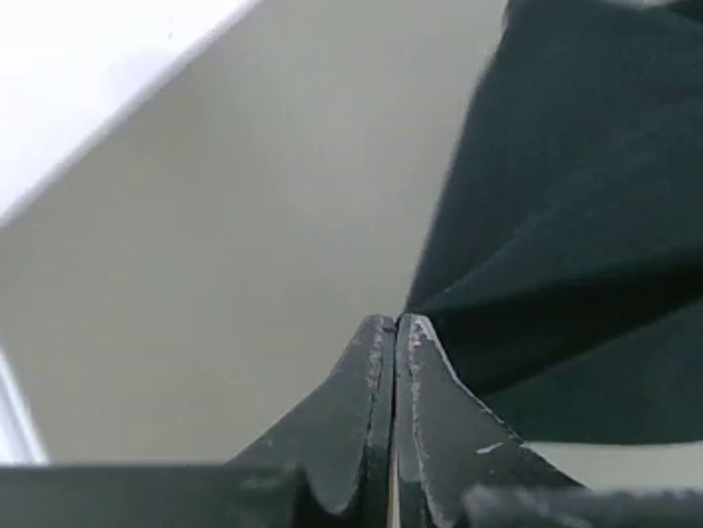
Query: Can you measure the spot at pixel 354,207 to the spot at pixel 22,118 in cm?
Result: Somewhere around 29.5 cm.
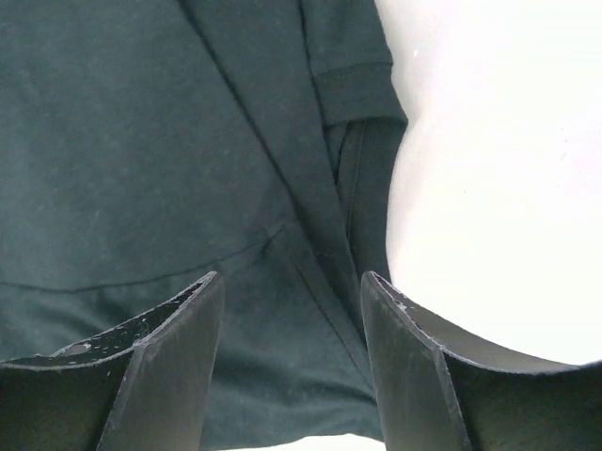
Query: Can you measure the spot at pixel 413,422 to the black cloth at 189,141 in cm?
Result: Somewhere around 14.3 cm.
